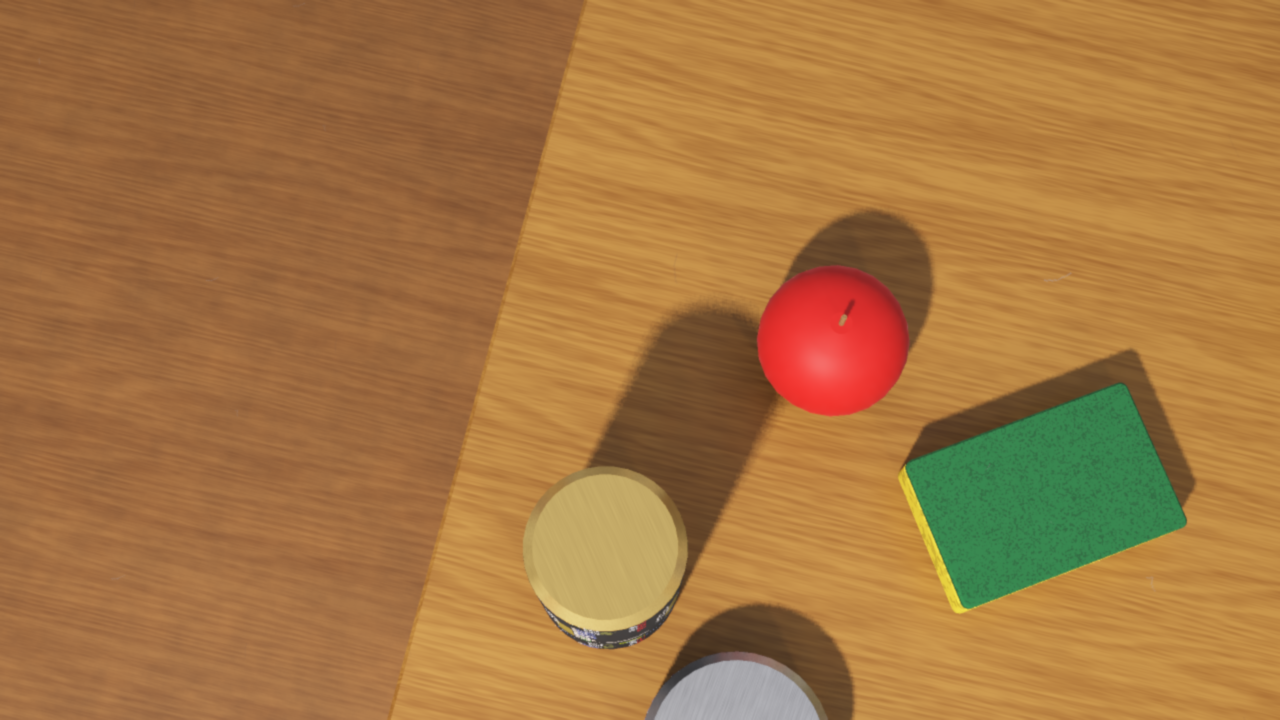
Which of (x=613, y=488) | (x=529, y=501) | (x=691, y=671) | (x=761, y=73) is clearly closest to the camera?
(x=613, y=488)

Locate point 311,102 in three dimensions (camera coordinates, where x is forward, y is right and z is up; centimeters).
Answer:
(173.2, -34.1, 26.7)

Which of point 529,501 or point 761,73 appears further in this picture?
point 761,73

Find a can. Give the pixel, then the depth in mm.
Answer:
(606, 556), 662 mm

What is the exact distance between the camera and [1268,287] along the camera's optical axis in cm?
81.6

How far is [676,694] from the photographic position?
0.735 m

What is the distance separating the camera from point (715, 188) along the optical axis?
0.826 metres

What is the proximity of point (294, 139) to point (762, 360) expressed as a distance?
1.063 meters

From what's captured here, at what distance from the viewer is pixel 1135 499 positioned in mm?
763

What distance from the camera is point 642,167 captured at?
82.9 cm

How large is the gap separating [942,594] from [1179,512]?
11.4 cm

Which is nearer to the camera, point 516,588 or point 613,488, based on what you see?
point 613,488

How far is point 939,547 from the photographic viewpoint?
758 mm

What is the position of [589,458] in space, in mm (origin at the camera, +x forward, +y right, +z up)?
(795, -24, -47)

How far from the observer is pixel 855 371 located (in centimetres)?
74.5

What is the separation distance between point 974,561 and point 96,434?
1128 millimetres

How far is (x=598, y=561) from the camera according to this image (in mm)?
661

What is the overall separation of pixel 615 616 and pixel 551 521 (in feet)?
0.149
